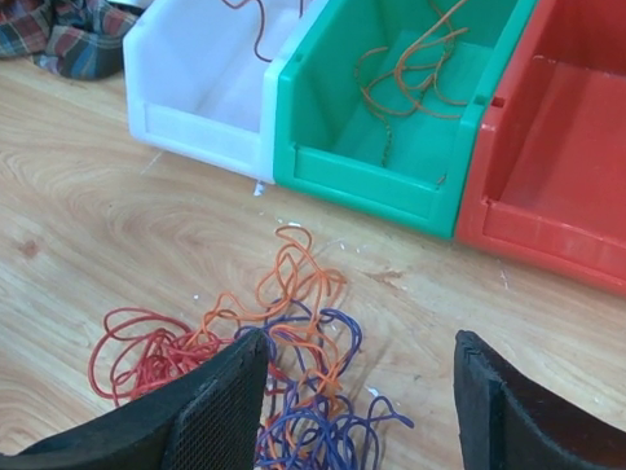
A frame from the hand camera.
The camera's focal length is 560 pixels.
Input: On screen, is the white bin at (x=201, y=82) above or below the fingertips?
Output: Above.
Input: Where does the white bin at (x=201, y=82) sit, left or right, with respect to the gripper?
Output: Left.
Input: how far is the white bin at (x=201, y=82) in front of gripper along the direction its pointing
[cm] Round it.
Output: Around 30 cm.
